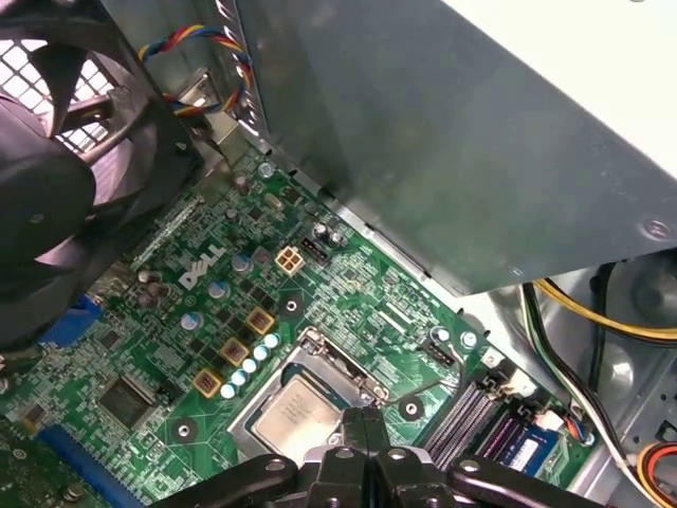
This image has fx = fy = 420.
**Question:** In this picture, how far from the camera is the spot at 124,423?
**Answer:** Approximately 19.0 centimetres.

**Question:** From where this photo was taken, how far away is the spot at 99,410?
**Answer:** Approximately 19.2 centimetres.

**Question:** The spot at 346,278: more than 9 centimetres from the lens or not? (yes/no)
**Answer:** Yes.

